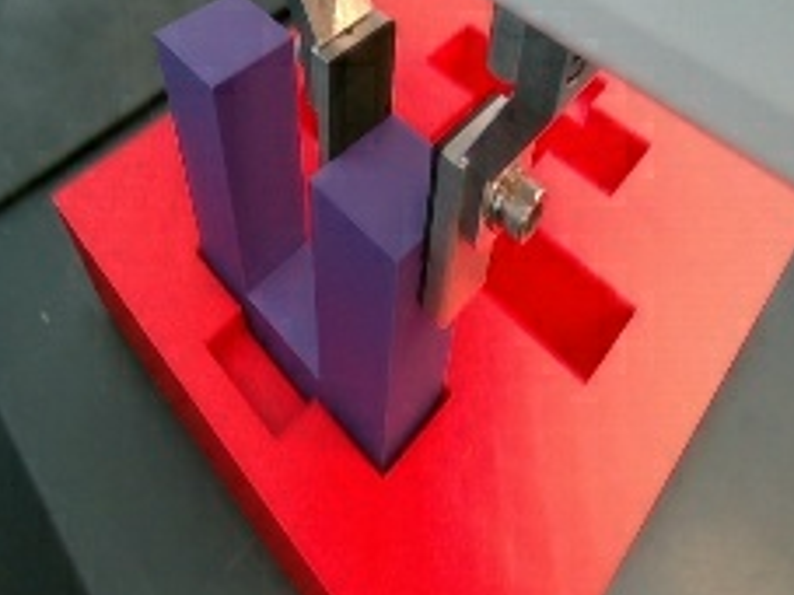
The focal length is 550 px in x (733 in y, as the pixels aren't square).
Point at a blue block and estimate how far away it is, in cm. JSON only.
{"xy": [225, 64], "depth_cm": 15.7}
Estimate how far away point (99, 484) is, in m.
0.230
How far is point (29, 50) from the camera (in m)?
0.306
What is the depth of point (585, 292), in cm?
21.3
